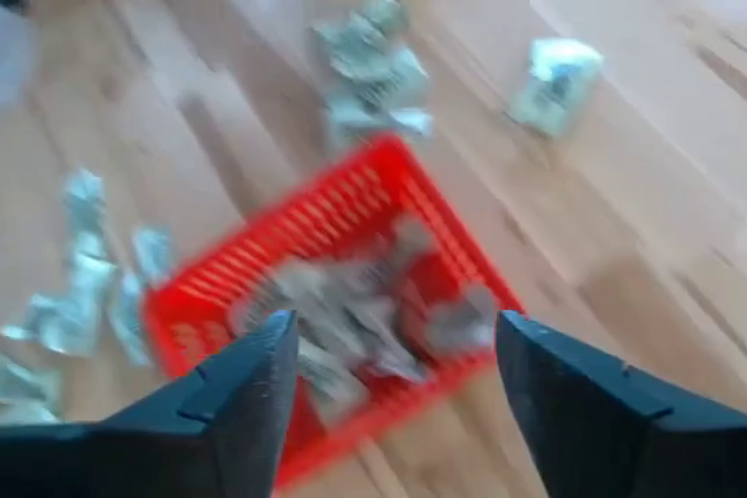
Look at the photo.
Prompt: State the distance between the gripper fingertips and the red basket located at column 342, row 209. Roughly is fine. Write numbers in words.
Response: fourteen centimetres

